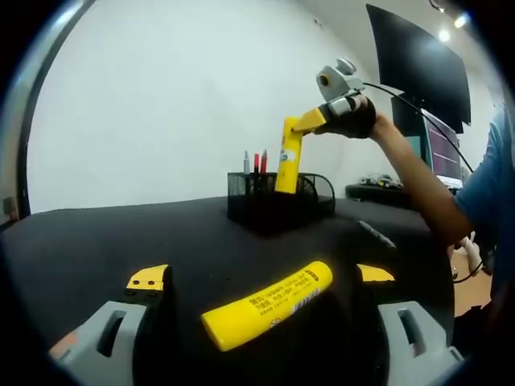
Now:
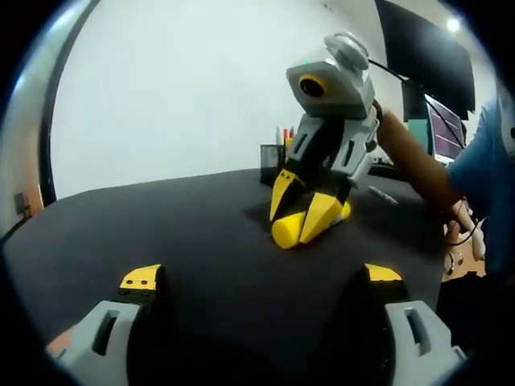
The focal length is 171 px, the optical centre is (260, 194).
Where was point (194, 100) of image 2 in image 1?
[165, 118]
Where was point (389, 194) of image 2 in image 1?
[385, 231]
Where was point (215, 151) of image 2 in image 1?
[185, 175]
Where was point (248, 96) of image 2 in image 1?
[225, 113]
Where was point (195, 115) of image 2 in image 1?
[165, 134]
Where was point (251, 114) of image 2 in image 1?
[227, 134]
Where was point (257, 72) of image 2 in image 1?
[237, 87]
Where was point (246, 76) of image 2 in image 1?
[224, 92]
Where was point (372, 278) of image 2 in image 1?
on the gripper
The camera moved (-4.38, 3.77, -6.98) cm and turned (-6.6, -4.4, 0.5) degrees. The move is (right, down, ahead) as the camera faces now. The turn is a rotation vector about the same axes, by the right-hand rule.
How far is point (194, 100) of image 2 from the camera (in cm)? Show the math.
In image 1: (165, 118)
Lens distortion: too large to triangulate
Estimated depth ≈ 53.7 cm
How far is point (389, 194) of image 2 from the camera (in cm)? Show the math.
In image 1: (385, 231)
Lens distortion: too large to triangulate
Estimated depth ≈ 31.9 cm
